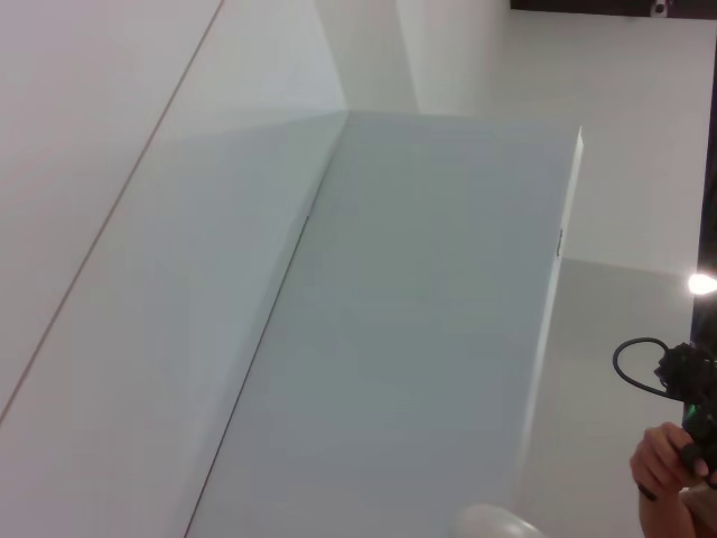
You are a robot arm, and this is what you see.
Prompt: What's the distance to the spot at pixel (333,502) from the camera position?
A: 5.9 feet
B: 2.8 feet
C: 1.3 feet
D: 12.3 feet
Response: B

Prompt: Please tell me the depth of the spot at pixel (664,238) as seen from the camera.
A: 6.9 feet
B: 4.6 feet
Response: A

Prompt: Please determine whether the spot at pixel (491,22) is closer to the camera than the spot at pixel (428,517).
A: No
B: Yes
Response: A

